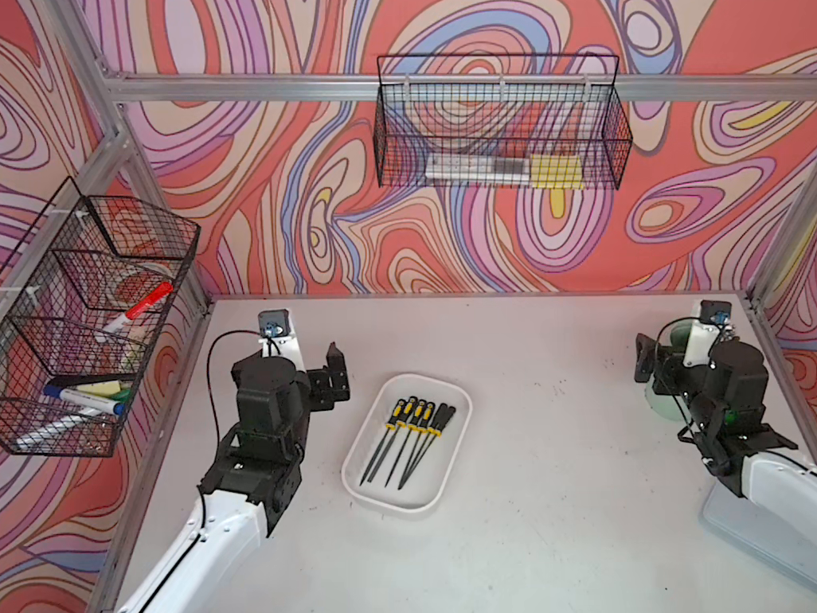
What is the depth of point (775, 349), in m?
1.204
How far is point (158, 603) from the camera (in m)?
0.459
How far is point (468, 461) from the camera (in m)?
0.991
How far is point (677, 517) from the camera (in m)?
0.915
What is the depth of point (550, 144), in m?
1.018
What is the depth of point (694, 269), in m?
1.236
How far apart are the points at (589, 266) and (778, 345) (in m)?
0.423
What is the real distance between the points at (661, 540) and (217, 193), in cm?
97.5
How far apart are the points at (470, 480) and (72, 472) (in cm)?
60.1
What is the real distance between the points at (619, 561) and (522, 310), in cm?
56.1
